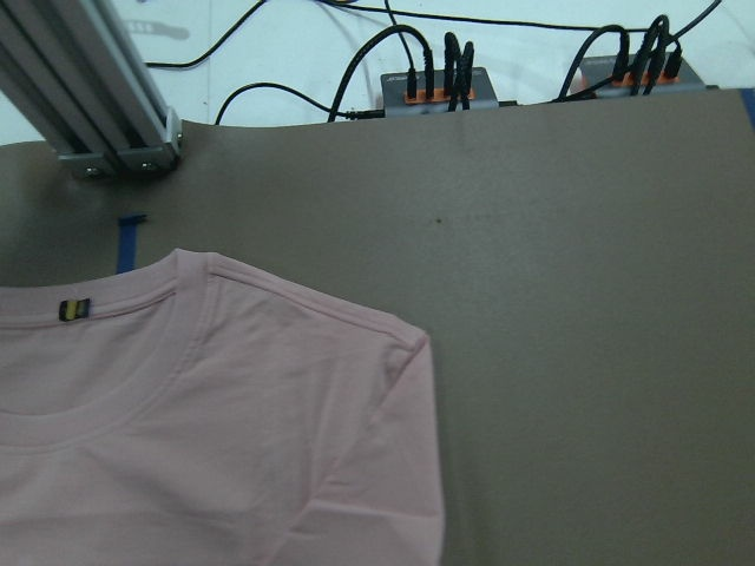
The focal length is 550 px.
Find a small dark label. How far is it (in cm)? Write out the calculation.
Pixel: (76, 309)
Edge pixels: (59, 310), (89, 310)
Span in pixels = 89 - 59 = 30 px
Physical span ≈ 1.7 cm
Depth = focal length * physical span / span in pixels = 550 * 1.7 / 30 = 31.2 cm
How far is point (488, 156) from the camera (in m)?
0.35
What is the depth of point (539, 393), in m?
0.29
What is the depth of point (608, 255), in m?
0.32
